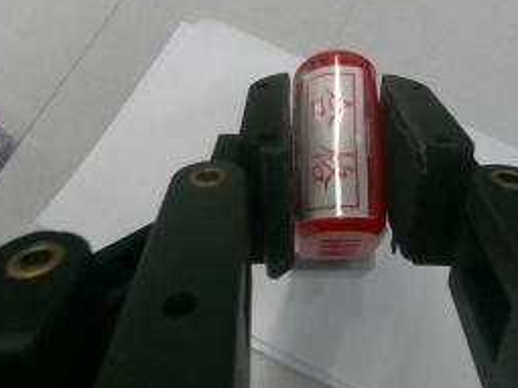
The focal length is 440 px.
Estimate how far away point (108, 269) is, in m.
0.07
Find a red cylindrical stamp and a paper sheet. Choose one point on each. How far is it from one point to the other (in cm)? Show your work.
Red cylindrical stamp: pixel (338, 198), depth ≈ 9.7 cm
Paper sheet: pixel (366, 332), depth ≈ 14.2 cm
Difference across the image ≈ 5.0 cm
Depth difference = 14.2 − 9.7 = 4.5 cm
Straight-line distance = √(difference across the image² + depth difference²) = √(5.0² + 4.5²) = 6.7 cm
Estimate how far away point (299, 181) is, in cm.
10.0
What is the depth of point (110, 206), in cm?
15.2
